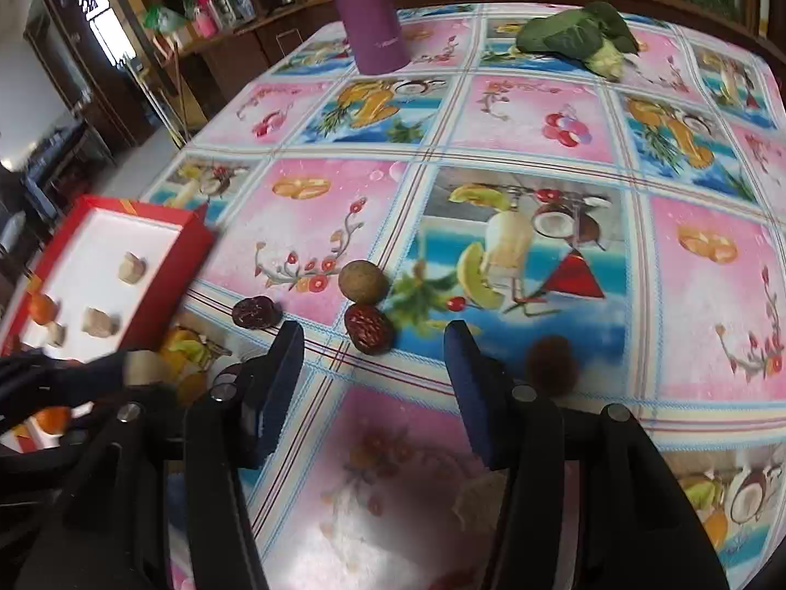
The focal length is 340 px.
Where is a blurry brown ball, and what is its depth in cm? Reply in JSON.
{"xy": [552, 365], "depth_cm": 12.6}
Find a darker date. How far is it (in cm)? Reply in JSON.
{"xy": [255, 312], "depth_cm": 17.1}
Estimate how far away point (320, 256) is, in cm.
20.2
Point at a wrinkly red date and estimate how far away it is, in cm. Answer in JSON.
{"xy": [369, 328], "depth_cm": 14.7}
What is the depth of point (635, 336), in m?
0.12
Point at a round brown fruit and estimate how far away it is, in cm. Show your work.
Position in the image: (362, 282)
Endpoints: (342, 267), (383, 298)
Span in the image = sqrt((383 - 342)^2 + (298 - 267)^2) = 51 px
Real span: about 2.5 cm
Depth = focal length * real span / span in the image = 340 * 2.5 / 51 = 16.7 cm
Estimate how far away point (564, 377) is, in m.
0.12
